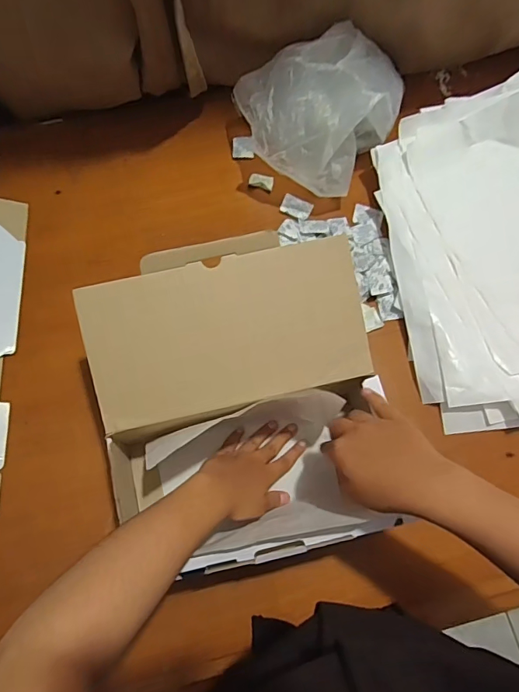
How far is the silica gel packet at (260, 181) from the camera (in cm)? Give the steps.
Edge pixels: (248, 179), (273, 185)
True size ≈ 3.7 cm
Size in the image = √((273 − 248)² + (185 − 179)²) = 26 px
Focal length ≈ 440 px
Depth = focal length × true size ÷ size in the image = 440 × 3.7 ÷ 26 = 62.6 cm
